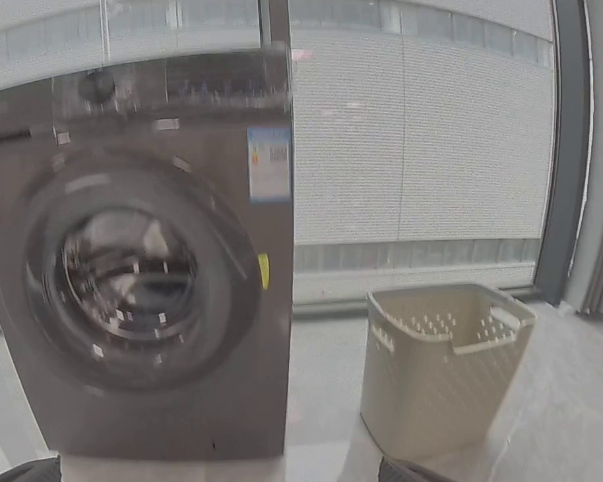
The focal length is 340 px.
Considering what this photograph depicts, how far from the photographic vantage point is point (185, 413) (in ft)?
2.05

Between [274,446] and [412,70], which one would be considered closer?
[274,446]

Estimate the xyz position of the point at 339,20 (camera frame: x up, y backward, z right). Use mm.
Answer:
(820, -1209, 174)

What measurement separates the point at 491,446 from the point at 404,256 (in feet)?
2.99

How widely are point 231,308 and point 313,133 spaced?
0.89m

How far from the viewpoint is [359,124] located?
133.3cm

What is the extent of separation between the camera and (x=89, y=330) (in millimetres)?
563

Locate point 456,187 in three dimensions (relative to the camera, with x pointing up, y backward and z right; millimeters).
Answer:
(244, -1529, 691)

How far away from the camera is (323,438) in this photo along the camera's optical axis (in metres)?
0.81

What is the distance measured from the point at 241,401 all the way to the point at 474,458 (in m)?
0.62

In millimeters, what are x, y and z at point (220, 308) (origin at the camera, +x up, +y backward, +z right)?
(-118, -586, -141)

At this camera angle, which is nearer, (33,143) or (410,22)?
(33,143)

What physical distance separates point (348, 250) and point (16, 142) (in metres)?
1.26

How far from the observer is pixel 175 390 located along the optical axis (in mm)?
605

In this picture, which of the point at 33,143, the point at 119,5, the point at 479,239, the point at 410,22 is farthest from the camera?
the point at 479,239

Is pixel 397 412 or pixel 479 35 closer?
pixel 397 412

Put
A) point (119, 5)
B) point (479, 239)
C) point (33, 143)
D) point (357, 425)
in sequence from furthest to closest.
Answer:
point (479, 239), point (119, 5), point (357, 425), point (33, 143)

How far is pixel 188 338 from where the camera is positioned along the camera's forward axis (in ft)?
1.93

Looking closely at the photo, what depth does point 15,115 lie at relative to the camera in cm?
41.5

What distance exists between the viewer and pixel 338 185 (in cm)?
138.5

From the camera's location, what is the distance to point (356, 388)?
102.1cm

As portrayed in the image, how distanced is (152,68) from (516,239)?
1842 mm

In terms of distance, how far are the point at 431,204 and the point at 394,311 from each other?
783 mm
